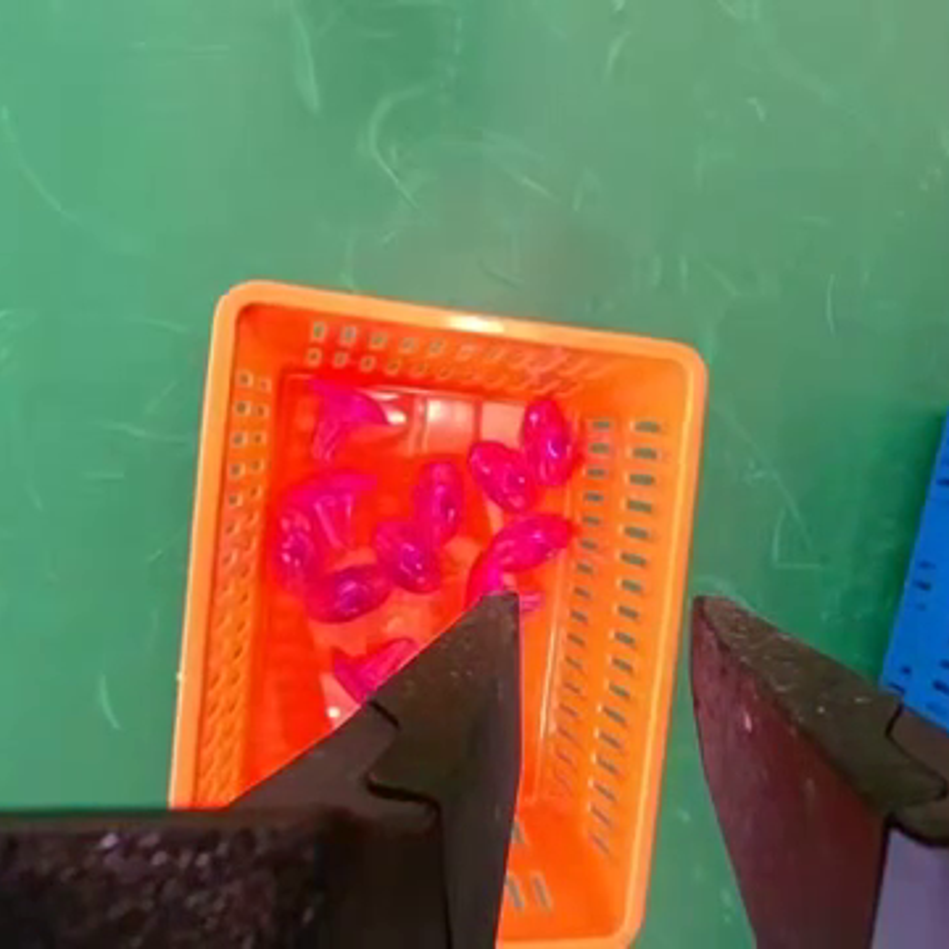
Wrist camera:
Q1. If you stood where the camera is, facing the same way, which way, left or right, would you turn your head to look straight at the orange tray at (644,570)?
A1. right

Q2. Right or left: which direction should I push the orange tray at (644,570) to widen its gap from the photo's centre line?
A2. right

